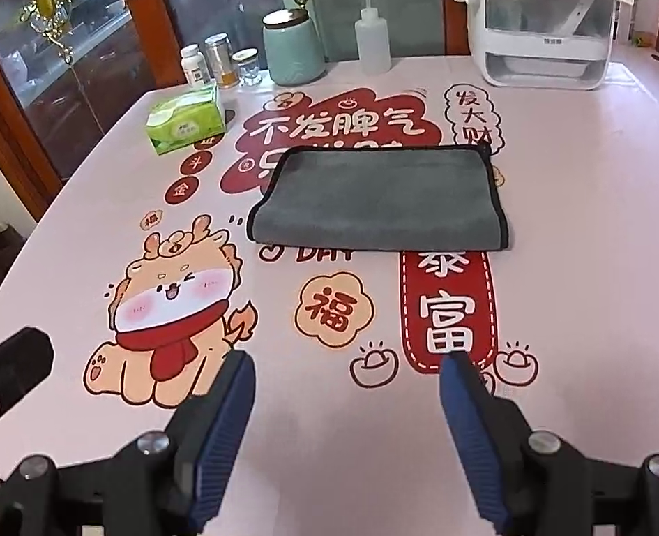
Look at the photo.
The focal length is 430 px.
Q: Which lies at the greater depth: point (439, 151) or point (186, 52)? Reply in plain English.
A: The more distant is point (186, 52).
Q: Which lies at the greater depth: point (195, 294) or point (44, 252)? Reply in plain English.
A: The more distant is point (44, 252).
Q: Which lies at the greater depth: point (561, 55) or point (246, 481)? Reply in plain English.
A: The more distant is point (561, 55).
